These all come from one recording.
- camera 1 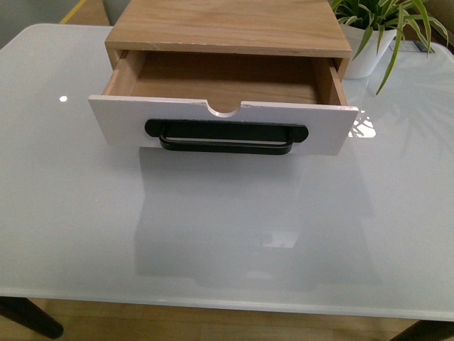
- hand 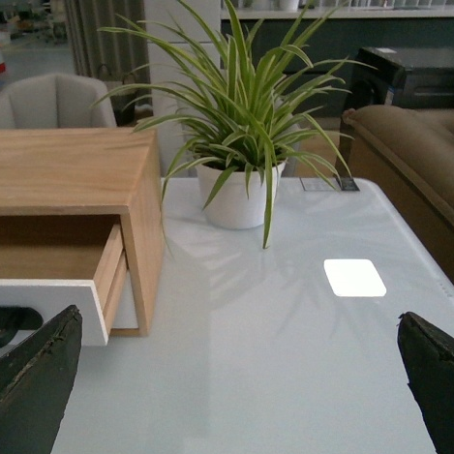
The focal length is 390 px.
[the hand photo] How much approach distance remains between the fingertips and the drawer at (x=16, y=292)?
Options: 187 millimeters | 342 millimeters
187 millimeters

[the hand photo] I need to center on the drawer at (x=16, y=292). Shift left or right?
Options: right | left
left

